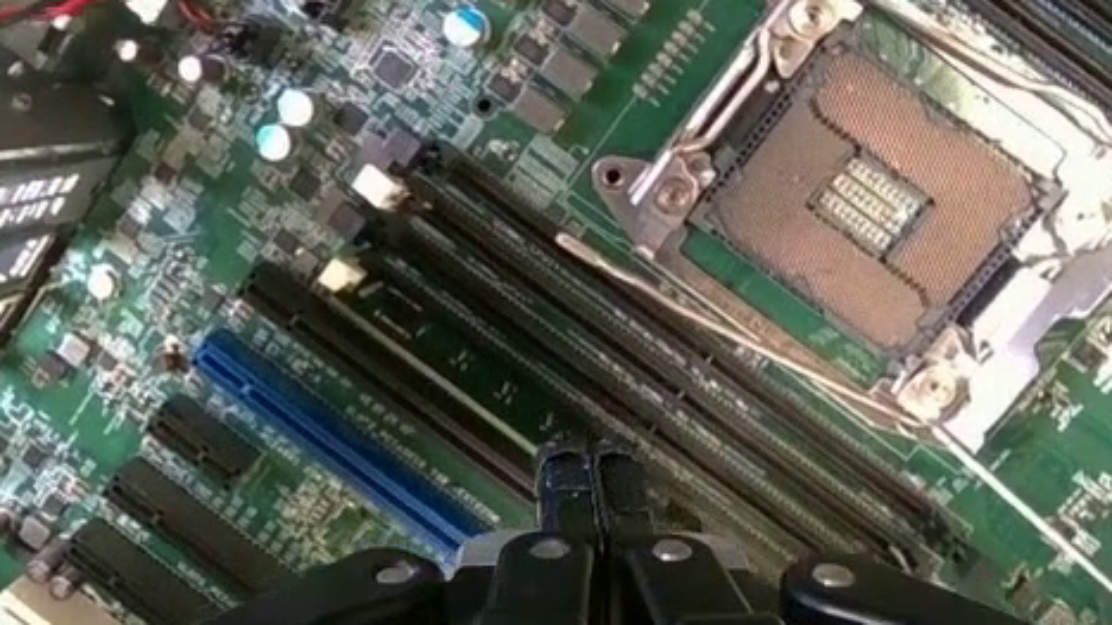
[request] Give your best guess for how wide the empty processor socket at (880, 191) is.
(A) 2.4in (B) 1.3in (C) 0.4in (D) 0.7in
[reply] (A)
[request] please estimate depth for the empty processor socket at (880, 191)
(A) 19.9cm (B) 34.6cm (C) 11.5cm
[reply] (A)
